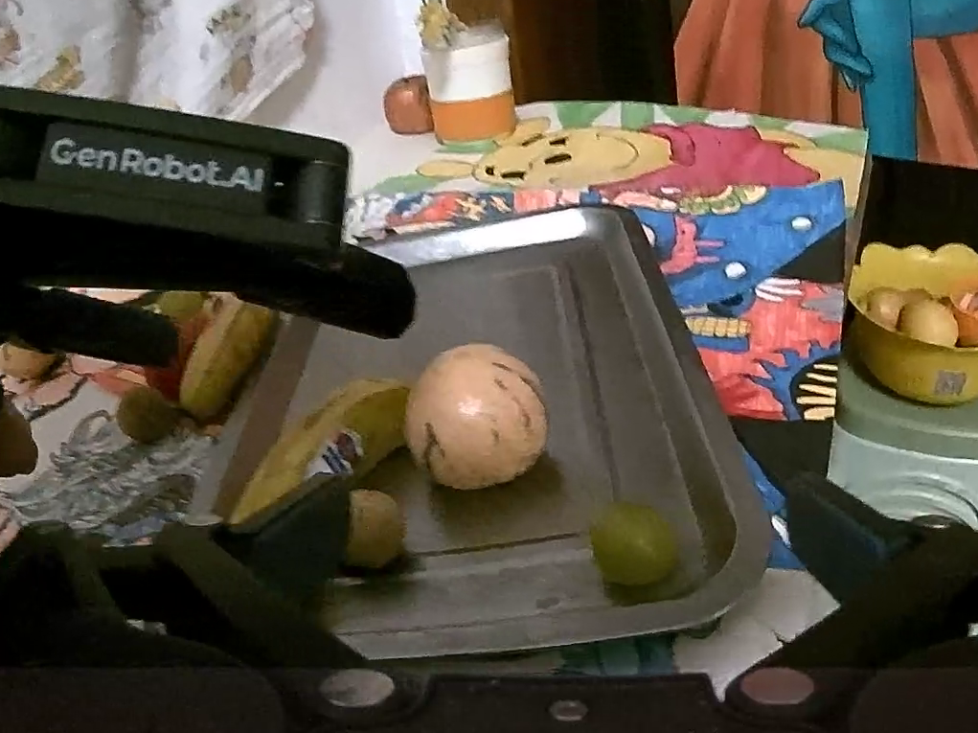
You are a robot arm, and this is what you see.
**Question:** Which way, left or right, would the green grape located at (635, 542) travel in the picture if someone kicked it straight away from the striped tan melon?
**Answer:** right

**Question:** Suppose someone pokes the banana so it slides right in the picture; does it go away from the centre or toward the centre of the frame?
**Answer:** toward the centre

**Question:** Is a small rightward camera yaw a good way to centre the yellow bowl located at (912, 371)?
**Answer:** yes

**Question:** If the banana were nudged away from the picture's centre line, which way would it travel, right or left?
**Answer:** left

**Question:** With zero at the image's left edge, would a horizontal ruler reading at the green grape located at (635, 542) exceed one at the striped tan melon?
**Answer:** yes

